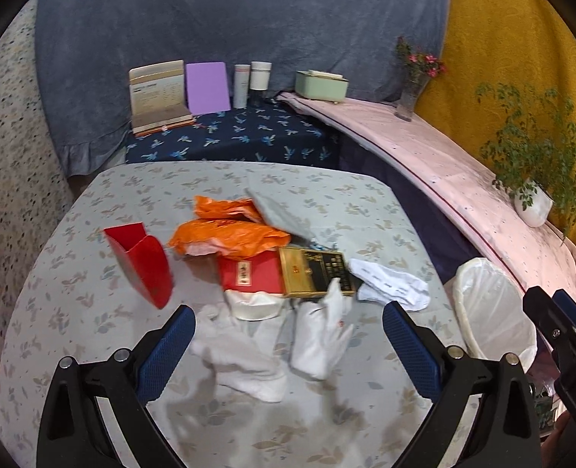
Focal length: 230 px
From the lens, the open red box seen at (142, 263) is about 18.5 centimeters away.
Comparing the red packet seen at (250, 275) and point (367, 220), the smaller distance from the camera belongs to the red packet seen at (250, 275).
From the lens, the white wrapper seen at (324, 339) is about 18.7 centimeters away.
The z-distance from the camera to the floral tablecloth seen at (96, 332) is 18.3 centimeters.
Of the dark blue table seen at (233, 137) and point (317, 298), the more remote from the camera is the dark blue table seen at (233, 137).
